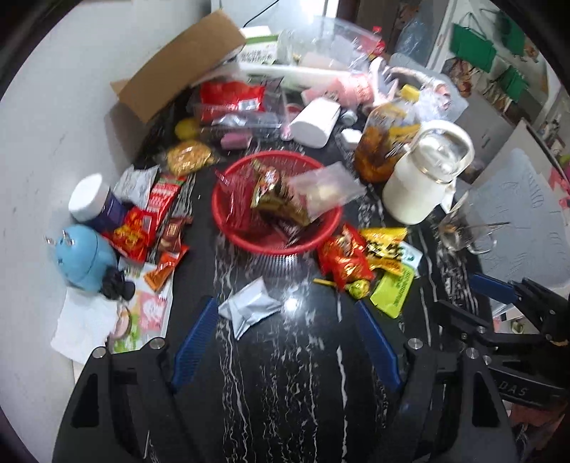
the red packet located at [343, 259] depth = 28.0 cm
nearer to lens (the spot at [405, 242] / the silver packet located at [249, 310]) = the silver packet located at [249, 310]
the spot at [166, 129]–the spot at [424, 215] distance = 60.0 cm
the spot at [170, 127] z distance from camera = 44.7 cm
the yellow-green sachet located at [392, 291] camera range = 29.0 cm
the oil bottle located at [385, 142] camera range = 30.5 cm
